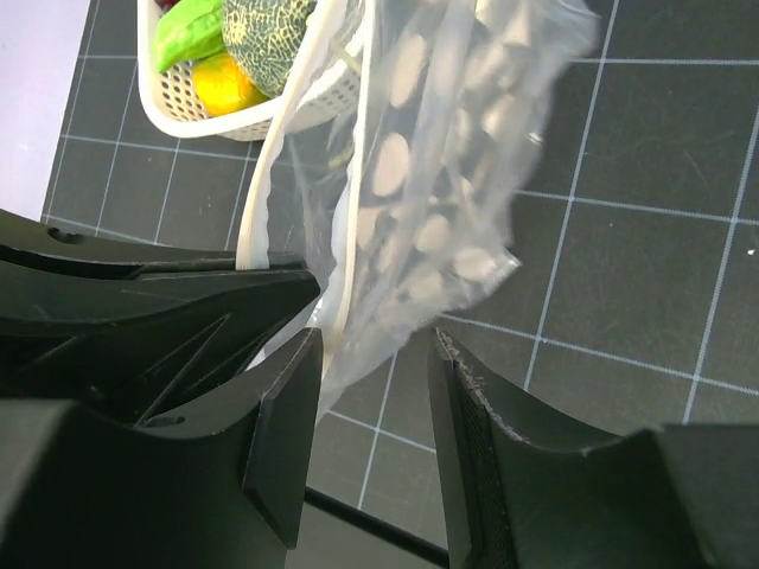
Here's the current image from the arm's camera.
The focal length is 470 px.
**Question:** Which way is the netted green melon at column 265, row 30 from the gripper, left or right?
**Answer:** Left

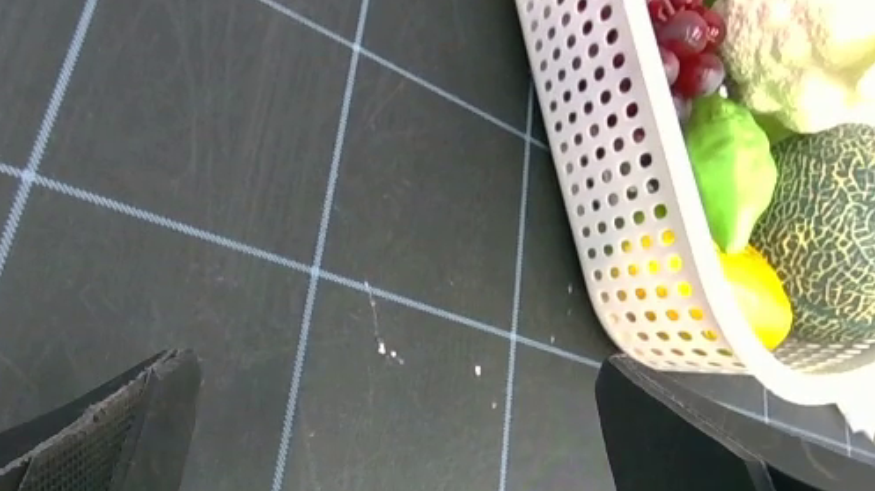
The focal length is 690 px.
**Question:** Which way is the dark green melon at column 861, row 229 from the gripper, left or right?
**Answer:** Right

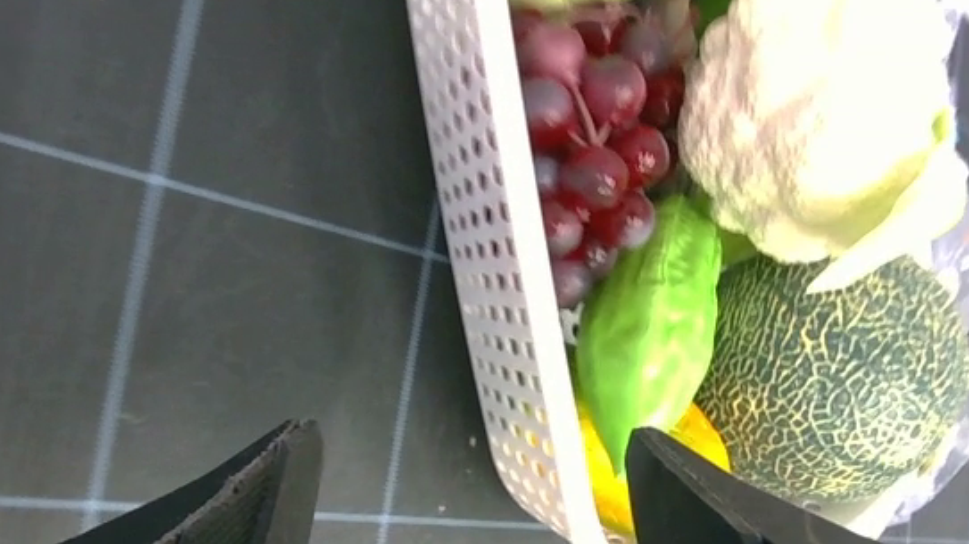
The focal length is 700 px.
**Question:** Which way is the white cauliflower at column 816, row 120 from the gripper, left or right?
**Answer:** Right

